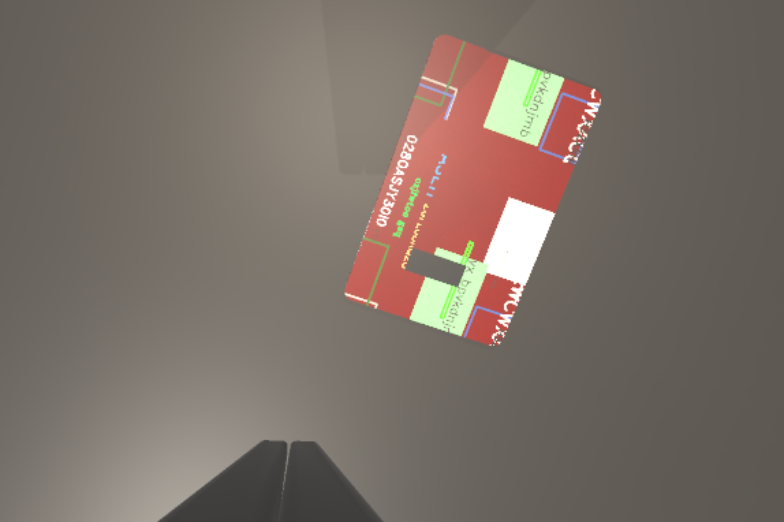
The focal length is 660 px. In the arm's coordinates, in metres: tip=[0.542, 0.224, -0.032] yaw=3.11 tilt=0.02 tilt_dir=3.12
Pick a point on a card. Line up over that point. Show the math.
Card: pixel (470, 190)
Spot straight below the gripper: (299, 349)
Error right in the image ~ 0.052 m
Error up in the image ~ 0.053 m
Image right, in the arm's axes = (cos(yaw), sin(yaw)) = (cos(3.11), sin(3.11)) = (-1.000, 0.032)
Image up, in the arm's axes = (-sin(yaw), cos(yaw)) = (-0.032, -1.000)
Move = error right * image right + error up * image up = 0.052 * (-1.000, 0.032) + 0.053 * (-0.032, -1.000) = (-0.054, -0.051) m
Target = tip + move = (0.542, 0.224) + (-0.054, -0.051) = (0.488, 0.173) m
Length of the move = sqrt((-0.054)**2 + (-0.051)**2) = 0.074 m
Lined up to begin with (within 0.02 m)? 0.074 >= 0.02, so no
